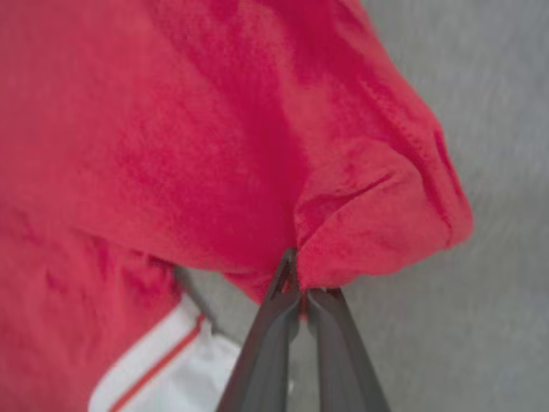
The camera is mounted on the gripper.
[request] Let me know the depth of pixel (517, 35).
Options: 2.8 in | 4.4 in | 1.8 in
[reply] 4.4 in
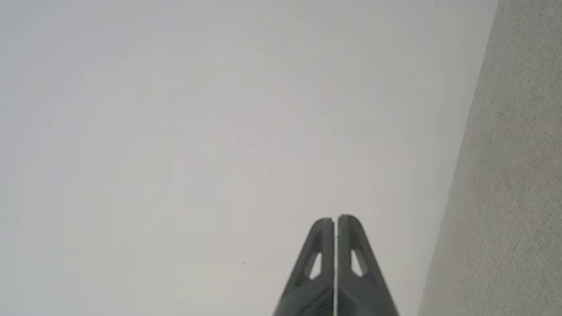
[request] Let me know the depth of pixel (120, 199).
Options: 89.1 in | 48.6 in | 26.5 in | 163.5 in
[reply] 26.5 in
